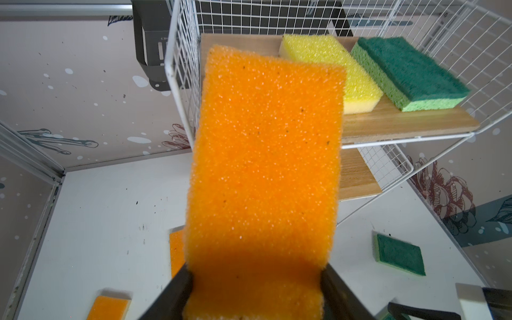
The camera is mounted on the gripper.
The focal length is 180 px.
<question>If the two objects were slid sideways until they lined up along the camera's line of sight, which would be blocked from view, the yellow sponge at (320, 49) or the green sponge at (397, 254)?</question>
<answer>The green sponge.</answer>
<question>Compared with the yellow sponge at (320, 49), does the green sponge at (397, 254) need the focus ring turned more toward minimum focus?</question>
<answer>No.</answer>
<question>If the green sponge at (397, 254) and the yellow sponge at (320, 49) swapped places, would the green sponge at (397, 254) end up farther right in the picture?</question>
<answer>No.</answer>
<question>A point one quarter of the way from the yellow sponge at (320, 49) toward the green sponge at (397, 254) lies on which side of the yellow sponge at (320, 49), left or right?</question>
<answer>Right.</answer>
